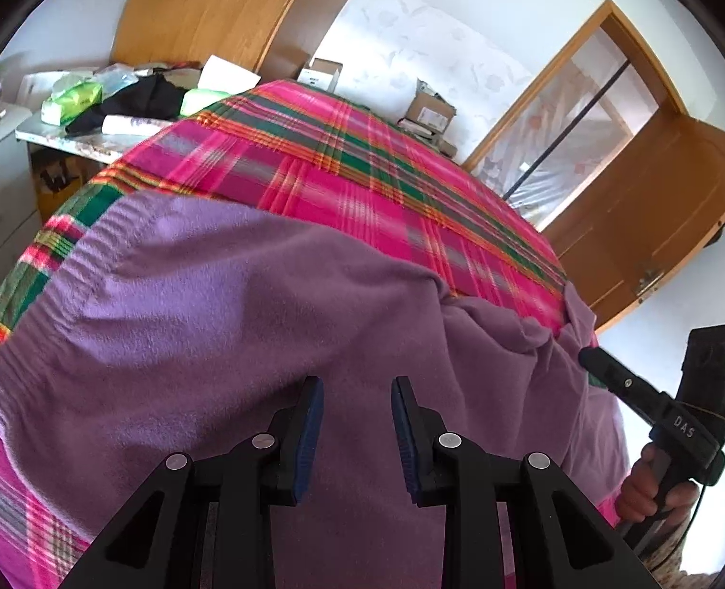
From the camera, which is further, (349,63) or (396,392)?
(349,63)

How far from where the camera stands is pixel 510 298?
319 millimetres

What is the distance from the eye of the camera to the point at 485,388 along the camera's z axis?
154 millimetres

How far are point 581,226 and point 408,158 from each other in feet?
5.268

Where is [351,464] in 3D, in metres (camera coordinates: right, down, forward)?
(-0.005, 0.074, 0.113)

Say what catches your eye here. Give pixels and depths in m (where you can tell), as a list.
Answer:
- wooden door (648, 190)
- purple fleece garment (246, 343): 0.105 m
- cluttered side table (87, 145)

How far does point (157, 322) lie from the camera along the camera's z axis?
0.285ft

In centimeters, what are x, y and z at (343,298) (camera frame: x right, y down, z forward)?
(-0.9, 0.2, 13.7)

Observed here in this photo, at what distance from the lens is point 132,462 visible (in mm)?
63

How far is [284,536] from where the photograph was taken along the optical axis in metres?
0.085

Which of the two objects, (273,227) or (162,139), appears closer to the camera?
(273,227)

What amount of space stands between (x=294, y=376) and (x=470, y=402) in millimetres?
99

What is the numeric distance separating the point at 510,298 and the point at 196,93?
65.0 centimetres

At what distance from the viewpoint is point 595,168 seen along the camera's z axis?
1400 mm

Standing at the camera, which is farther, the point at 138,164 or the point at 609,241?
the point at 609,241

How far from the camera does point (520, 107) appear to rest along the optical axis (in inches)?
43.07

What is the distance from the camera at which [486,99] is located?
112.0 centimetres

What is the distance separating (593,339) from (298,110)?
0.648 meters
